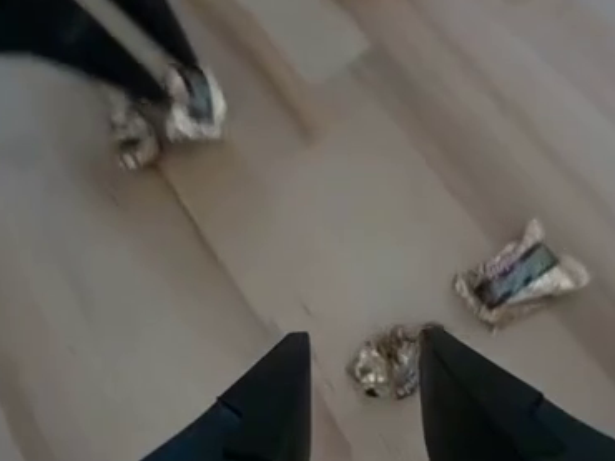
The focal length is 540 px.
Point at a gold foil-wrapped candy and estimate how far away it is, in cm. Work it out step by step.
Pixel: (527, 275)
Endpoints: (476, 313), (556, 254)
Span in the image = sqrt((556 - 476)^2 + (313 - 254)^2) = 99 px
True span ≈ 4.4 cm
Distance = focal length * true span / span in the image = 540 * 4.4 / 99 = 24.0 cm
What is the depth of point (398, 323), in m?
0.255
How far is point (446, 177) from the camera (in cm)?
26.9
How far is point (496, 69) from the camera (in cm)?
27.9
